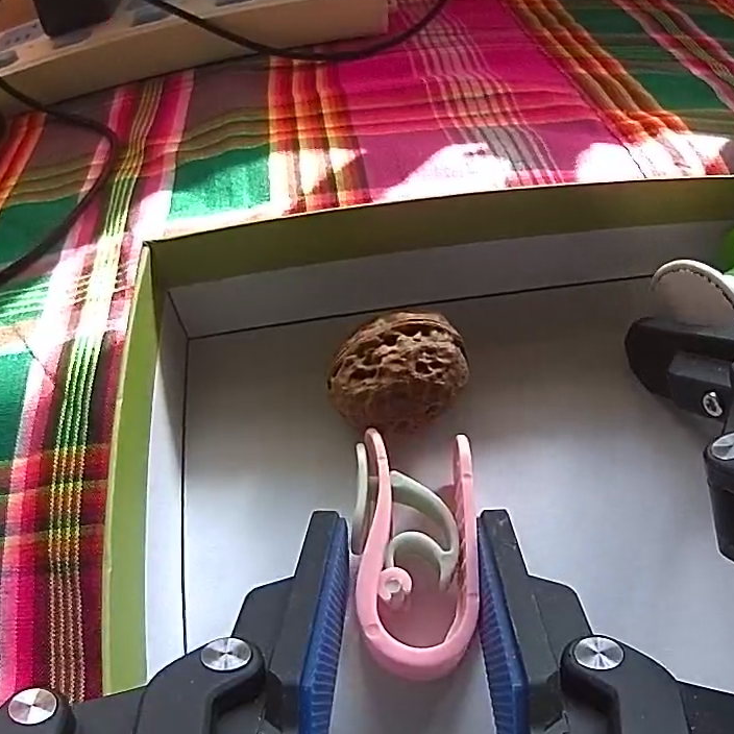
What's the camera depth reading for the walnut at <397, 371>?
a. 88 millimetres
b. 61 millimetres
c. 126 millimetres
c. 126 millimetres
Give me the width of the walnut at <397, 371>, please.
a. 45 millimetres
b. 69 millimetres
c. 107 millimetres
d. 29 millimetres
d. 29 millimetres
